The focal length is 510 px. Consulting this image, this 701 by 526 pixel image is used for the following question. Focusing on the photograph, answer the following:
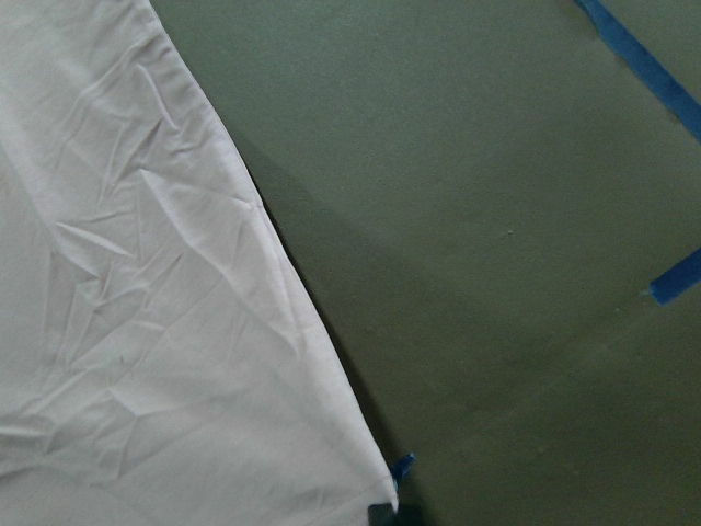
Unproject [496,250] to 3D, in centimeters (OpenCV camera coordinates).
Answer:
(6.4, -0.5, 22.3)

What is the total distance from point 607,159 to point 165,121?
0.216 meters

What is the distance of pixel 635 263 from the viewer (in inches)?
8.26

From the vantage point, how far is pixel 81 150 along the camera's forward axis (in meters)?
0.277

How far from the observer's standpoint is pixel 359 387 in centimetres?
23.1

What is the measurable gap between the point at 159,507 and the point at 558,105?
0.868ft

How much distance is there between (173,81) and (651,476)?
11.36 inches

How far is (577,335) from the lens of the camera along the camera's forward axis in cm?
21.2

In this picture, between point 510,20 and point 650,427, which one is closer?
point 650,427

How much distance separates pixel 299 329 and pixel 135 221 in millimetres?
108

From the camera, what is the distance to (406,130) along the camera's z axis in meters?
0.238

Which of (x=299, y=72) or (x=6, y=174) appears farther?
(x=6, y=174)

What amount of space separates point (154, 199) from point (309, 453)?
14.9 cm

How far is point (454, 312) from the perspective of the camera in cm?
22.5

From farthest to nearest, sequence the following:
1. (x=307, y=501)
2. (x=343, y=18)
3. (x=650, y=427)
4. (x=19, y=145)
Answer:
(x=19, y=145)
(x=343, y=18)
(x=307, y=501)
(x=650, y=427)

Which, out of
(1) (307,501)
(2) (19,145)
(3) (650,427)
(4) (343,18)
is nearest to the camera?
(3) (650,427)

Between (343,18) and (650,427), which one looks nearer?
(650,427)

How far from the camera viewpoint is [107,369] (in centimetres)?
25.9

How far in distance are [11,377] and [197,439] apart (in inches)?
4.51

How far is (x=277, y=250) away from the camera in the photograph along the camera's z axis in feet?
0.808

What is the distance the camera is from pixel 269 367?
24.0 centimetres

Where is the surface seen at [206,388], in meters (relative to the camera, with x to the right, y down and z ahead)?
(-0.071, 0.062, 0.247)

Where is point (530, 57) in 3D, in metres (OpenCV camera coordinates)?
(0.081, -0.092, 0.228)
